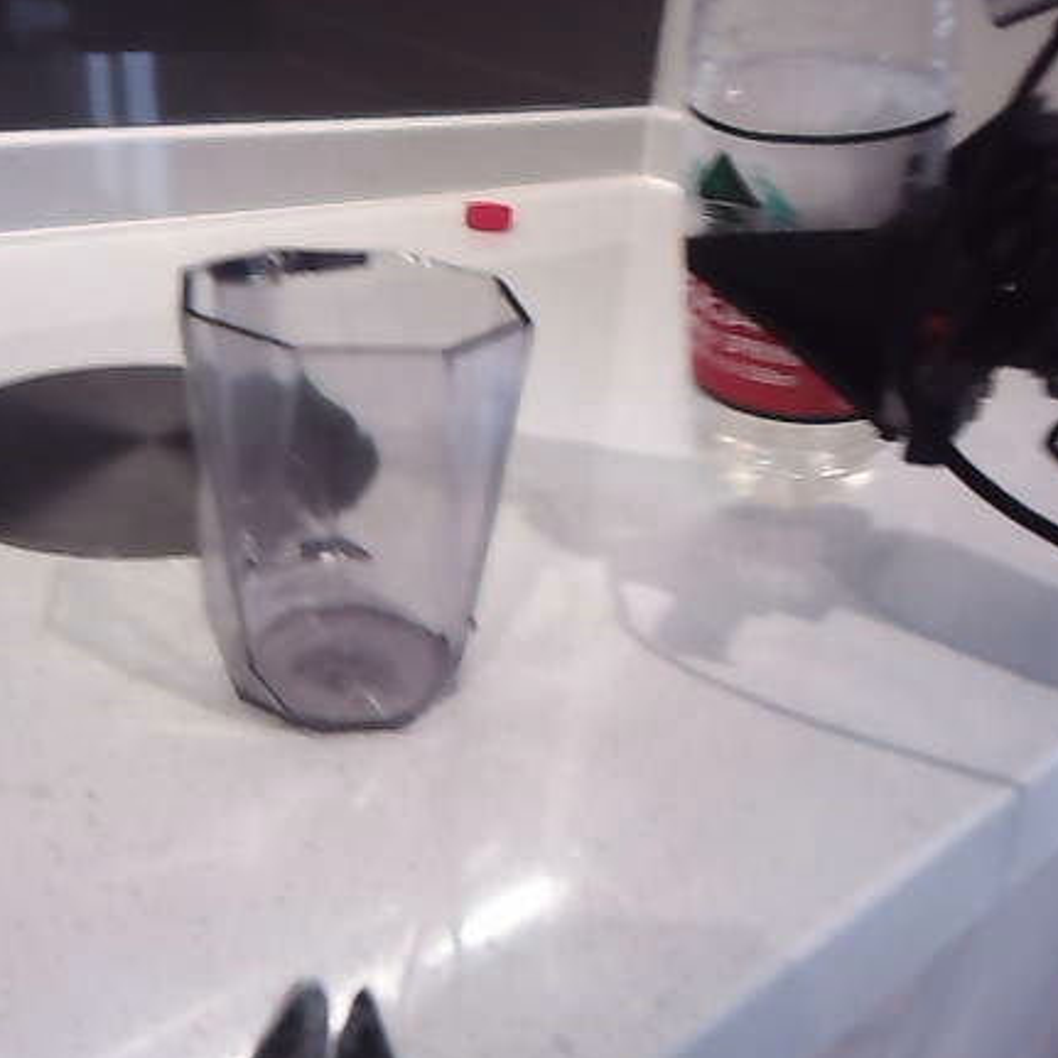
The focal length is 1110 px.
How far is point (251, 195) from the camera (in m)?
0.742
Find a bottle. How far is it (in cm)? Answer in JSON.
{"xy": [779, 364], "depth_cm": 34.5}
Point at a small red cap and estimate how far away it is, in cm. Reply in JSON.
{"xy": [489, 214], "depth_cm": 77.1}
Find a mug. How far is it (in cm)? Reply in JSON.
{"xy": [349, 487], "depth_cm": 24.9}
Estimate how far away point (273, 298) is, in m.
0.280
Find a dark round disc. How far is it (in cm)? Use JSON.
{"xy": [69, 460], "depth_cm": 40.2}
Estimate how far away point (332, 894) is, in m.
0.236
